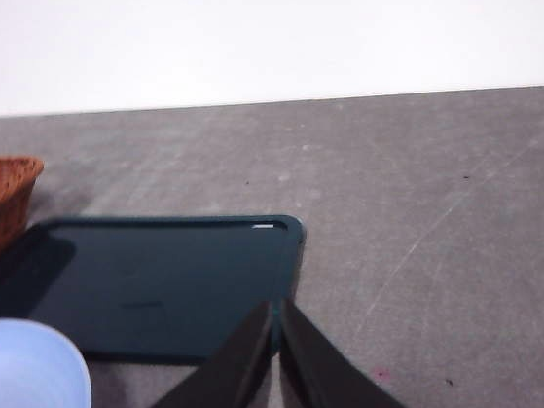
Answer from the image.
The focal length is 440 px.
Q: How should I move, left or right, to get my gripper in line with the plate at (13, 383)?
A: Left
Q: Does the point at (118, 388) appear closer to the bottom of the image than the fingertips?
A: Yes
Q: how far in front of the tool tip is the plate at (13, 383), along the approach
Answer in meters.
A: 0.116 m
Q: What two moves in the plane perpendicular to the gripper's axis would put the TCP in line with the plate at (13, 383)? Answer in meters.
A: 0.166 m to the left / 0.134 m down
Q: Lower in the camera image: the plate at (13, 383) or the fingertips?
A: The plate at (13, 383)
